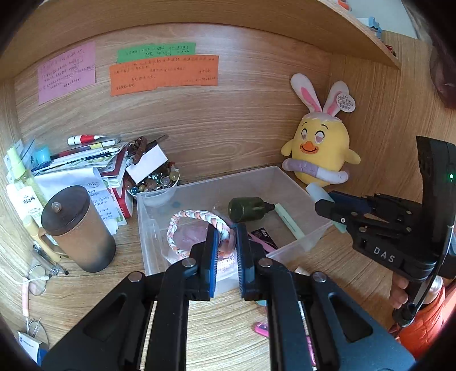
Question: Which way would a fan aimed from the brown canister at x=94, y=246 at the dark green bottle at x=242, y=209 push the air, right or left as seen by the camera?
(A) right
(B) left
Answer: (A) right

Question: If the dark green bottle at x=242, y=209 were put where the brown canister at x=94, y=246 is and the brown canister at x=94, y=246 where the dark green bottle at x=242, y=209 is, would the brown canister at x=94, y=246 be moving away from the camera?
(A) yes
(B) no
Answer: (A) yes

